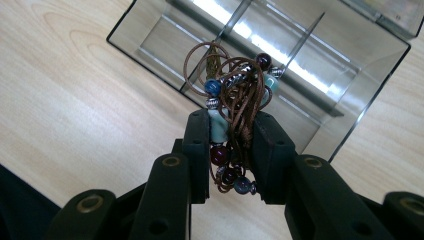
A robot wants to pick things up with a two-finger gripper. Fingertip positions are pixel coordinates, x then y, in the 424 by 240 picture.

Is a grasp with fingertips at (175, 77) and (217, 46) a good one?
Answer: Yes

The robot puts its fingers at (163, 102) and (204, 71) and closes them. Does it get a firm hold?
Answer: No

